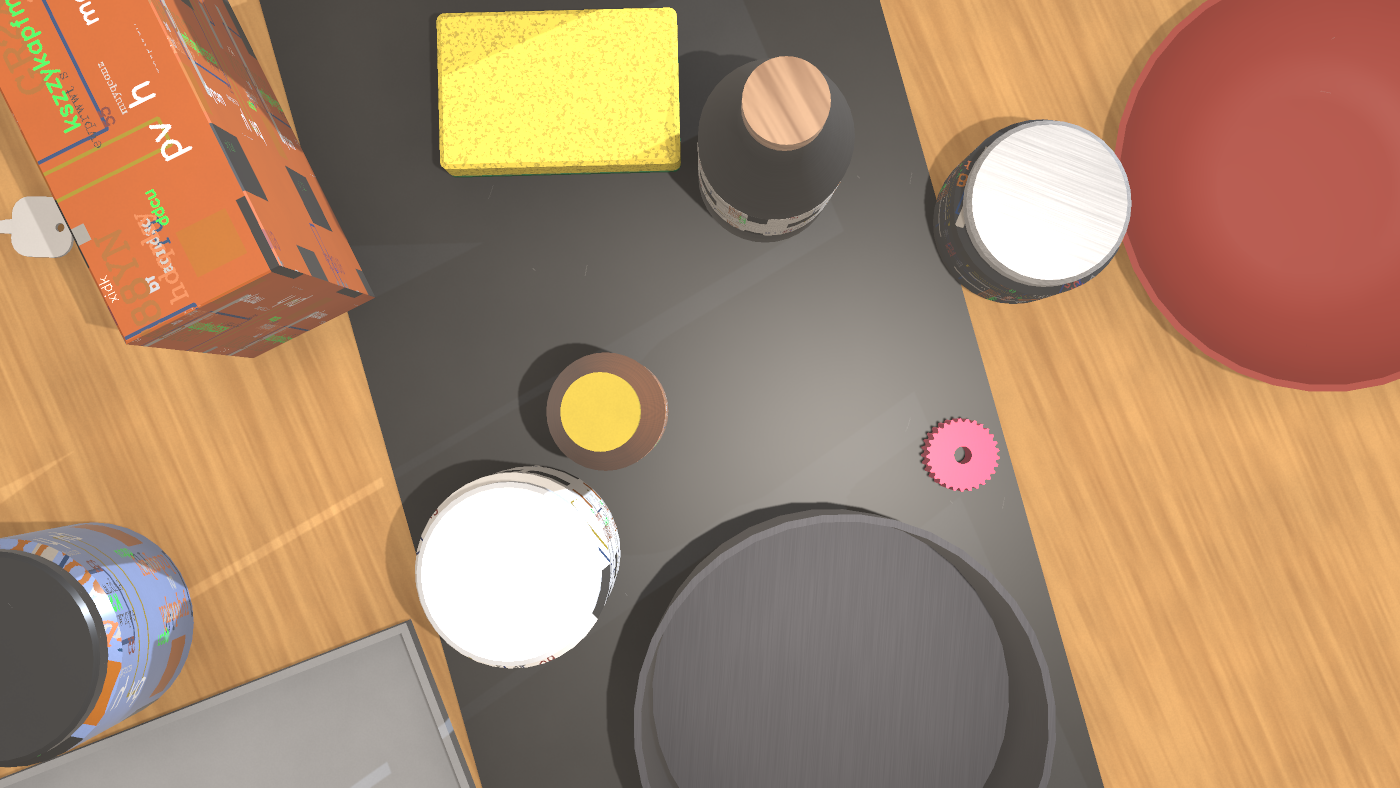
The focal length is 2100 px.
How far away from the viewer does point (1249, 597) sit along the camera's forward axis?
943 millimetres

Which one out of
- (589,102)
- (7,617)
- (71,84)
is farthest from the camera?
(589,102)

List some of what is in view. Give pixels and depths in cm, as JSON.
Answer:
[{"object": "jar", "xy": [517, 566], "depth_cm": 81.2}]

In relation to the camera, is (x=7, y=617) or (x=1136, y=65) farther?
(x=1136, y=65)

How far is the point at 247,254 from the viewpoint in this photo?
2.397 feet

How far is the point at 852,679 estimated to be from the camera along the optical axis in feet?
3.071

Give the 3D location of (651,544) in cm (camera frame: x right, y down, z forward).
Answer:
(-2.2, 6.7, 94.0)

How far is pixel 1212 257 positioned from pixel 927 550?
18.3cm

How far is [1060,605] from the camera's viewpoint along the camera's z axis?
3.094 feet

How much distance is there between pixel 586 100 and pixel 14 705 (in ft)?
1.117

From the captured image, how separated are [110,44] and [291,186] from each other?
0.131 meters

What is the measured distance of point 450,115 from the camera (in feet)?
2.970

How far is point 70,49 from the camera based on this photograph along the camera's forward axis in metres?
0.731

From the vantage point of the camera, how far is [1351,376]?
2.986 ft

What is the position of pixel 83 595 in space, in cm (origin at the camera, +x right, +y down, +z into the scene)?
(-23.7, 7.7, 80.8)

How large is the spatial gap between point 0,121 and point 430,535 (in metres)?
0.305

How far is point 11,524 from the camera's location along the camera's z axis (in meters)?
0.943

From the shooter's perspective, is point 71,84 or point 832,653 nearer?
point 71,84
